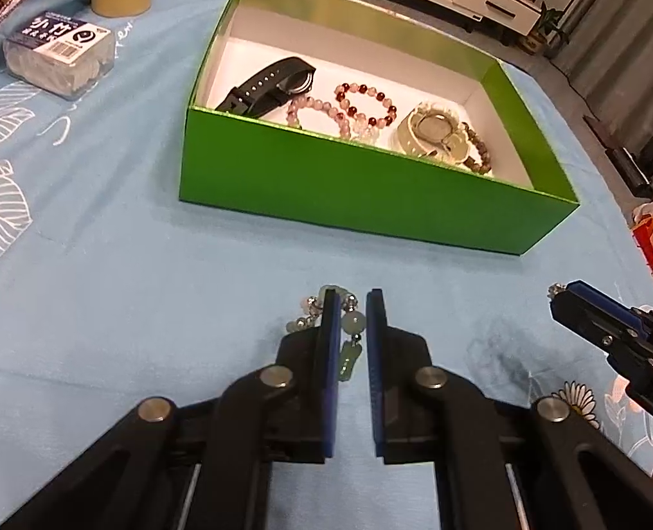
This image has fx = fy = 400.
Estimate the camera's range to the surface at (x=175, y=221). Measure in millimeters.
That's 217 millimetres.
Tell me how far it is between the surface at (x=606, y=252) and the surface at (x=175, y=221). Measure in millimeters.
roughly 432 millimetres
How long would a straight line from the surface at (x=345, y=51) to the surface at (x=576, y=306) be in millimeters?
Straight line: 304 millimetres.
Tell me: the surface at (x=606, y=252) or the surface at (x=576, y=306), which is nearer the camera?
The surface at (x=576, y=306) is closer to the camera.
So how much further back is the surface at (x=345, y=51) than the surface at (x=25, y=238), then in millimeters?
Close to 166 millimetres.
